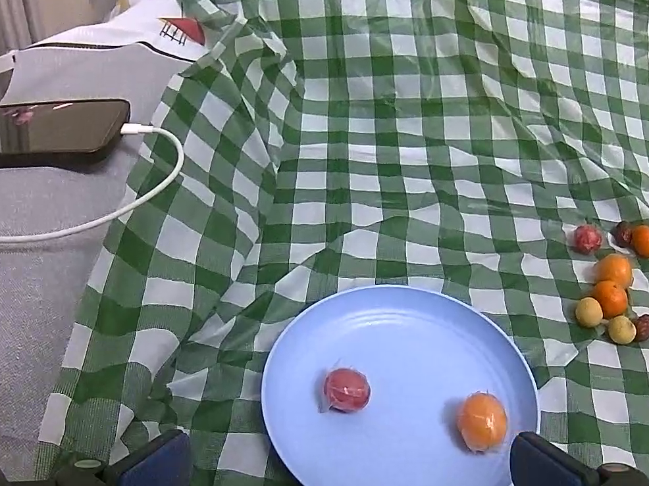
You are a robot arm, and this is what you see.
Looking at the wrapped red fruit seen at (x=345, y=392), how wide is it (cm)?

around 3 cm

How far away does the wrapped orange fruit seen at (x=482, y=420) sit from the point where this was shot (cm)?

around 32 cm

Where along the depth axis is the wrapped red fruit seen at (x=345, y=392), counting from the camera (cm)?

around 33 cm

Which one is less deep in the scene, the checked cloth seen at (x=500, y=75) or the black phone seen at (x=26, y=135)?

the black phone

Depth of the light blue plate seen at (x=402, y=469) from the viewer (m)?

around 0.32 m

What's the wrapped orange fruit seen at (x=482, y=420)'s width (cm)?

around 4 cm

